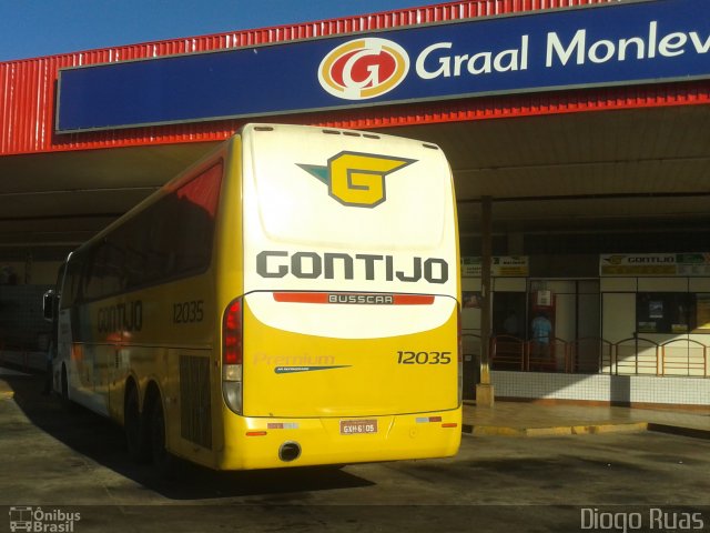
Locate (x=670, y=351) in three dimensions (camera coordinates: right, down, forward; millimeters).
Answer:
(7824, 2104, 19203)

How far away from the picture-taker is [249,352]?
6.86 metres

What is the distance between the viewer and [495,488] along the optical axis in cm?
834

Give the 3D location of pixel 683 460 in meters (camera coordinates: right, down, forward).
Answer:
(4.54, 2.67, 10.70)

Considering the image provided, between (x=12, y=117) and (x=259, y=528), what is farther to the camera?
(x=12, y=117)

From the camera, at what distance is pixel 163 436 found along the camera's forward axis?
8.70 metres

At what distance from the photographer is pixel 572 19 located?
453 inches

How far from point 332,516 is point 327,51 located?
8.40 meters

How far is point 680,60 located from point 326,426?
24.9ft

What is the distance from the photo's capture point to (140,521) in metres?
6.68

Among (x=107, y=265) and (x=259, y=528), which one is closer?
(x=259, y=528)

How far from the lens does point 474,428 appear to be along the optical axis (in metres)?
13.1

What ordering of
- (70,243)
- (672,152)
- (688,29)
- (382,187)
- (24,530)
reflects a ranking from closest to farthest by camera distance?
(24,530), (382,187), (688,29), (672,152), (70,243)

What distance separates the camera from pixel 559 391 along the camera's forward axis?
17.7 m

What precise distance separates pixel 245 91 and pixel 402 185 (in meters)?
6.46

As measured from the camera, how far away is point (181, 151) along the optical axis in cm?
1438

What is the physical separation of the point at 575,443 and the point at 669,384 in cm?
591

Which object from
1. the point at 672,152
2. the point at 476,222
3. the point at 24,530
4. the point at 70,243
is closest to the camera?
the point at 24,530

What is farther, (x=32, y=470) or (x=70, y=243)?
(x=70, y=243)

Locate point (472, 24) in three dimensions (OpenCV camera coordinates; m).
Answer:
(1.84, -3.80, 12.21)

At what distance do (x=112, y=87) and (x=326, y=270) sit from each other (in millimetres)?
8937

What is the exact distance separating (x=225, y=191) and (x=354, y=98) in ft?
20.1

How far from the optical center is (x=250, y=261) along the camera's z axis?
6.90 m
